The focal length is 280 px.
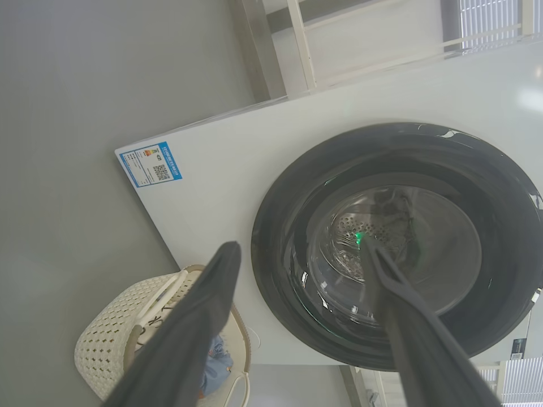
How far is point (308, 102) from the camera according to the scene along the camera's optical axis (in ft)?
1.335

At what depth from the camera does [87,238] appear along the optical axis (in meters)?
0.491

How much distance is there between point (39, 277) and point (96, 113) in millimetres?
300

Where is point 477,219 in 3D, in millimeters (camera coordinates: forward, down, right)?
(393, 25, 321)

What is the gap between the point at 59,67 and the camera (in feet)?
1.647

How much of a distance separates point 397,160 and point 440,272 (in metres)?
0.242

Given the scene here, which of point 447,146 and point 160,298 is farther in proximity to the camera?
point 160,298

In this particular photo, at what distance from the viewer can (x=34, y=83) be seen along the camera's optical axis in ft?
1.507

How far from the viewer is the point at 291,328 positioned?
54.6cm

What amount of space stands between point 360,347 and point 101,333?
44.8 cm

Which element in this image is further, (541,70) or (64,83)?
(64,83)

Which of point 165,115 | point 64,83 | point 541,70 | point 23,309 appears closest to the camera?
point 541,70

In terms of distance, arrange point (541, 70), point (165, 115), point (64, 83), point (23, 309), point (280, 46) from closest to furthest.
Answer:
point (541, 70) → point (23, 309) → point (64, 83) → point (165, 115) → point (280, 46)

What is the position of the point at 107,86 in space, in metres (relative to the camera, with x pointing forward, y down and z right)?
(0.583, -0.225, -0.314)

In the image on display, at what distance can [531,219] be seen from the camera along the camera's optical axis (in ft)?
1.124

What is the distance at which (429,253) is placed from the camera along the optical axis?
47.3 cm

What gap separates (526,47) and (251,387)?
40.70 inches

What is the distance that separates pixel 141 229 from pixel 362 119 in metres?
0.472

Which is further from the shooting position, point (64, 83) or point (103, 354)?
point (64, 83)

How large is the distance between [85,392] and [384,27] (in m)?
1.377

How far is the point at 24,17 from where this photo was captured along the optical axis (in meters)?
0.460

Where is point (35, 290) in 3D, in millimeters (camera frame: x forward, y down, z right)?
(410, 121, -325)

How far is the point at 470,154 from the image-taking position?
1.130 feet
